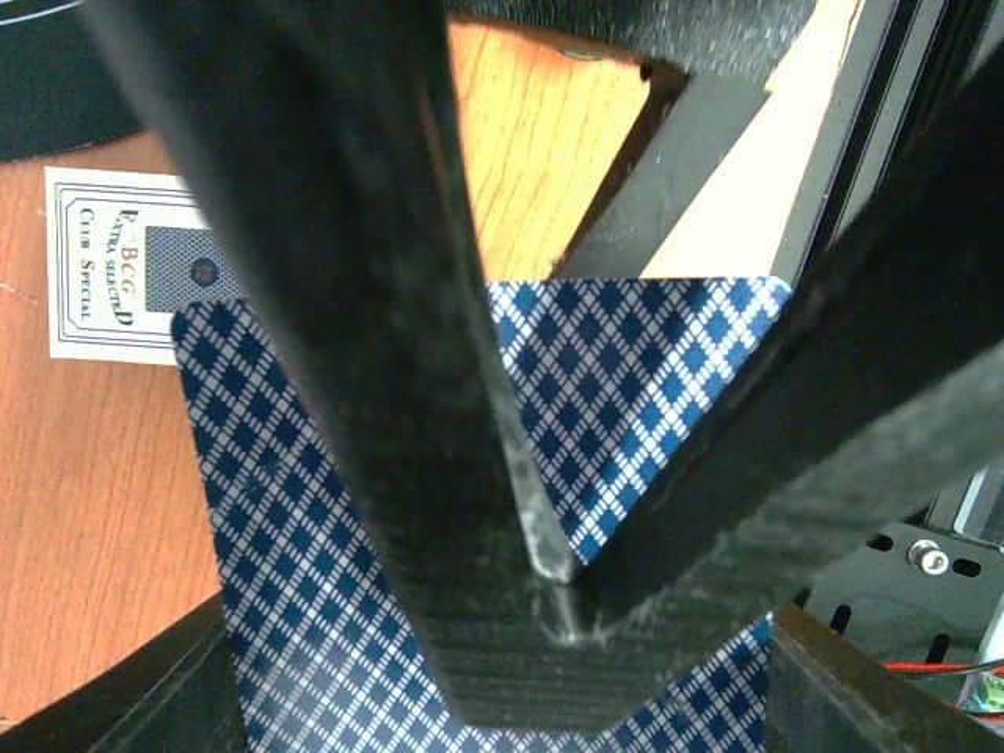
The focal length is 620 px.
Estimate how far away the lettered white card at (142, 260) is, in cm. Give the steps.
Actual span ~ 6.3 cm
Edges: (142, 174), (142, 363)
Span in pixels = 363 - 174 = 189 px
Depth = focal length * actual span / span in pixels = 620 * 6.3 / 189 = 20.7 cm
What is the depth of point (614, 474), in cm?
6.6
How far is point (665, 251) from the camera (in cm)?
22.2
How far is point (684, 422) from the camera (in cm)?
6.5
